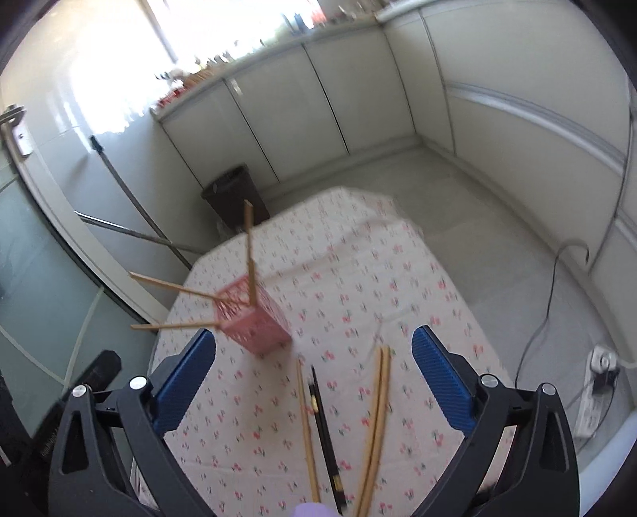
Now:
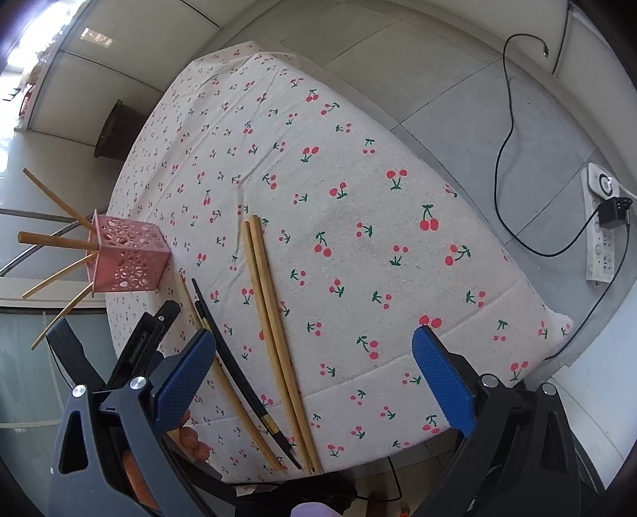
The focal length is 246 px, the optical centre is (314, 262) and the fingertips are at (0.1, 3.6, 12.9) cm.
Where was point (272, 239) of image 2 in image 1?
[395, 365]
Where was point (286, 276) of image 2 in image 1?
[398, 390]
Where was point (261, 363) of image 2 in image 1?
[355, 439]
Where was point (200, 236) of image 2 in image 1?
[332, 340]
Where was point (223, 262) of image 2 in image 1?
[349, 365]
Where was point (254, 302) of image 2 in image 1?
[368, 400]
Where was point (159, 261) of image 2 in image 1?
[276, 337]
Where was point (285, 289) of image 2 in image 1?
[394, 397]
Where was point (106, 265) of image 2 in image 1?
[249, 319]
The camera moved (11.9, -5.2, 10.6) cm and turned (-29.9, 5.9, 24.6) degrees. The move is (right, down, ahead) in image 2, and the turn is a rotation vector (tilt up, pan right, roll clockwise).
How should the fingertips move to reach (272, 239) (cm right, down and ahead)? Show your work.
In image 1: (395, 365)
Lens distortion: too large to triangulate
Depth by eye ≈ 19.9 cm
Right of the camera = (x - centre x) · depth / focal length = (272 - 314) · 19.9 / 246 = -3.4 cm
Down from the camera = (y - centre y) · depth / focal length = (239 - 262) · 19.9 / 246 = -1.9 cm
Offset = (right, down, depth) - fingertips = (-3.4, -1.9, 19.9) - (0.1, 3.6, 12.9) = (-3.5, -5.5, 7.0) cm
If I closed now, would that point be between the fingertips? no
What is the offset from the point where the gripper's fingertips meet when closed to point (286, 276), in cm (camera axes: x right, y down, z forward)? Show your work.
In image 1: (398, 390)
Lens distortion: too large to triangulate
Depth by eye ≈ 19.1 cm
Right of the camera = (x - centre x) · depth / focal length = (286 - 314) · 19.1 / 246 = -2.2 cm
Down from the camera = (y - centre y) · depth / focal length = (276 - 262) · 19.1 / 246 = 1.1 cm
Offset = (right, down, depth) - fingertips = (-2.2, 1.1, 19.1) - (0.1, 3.6, 12.9) = (-2.3, -2.5, 6.2) cm
If I closed now, would that point be between the fingertips? no
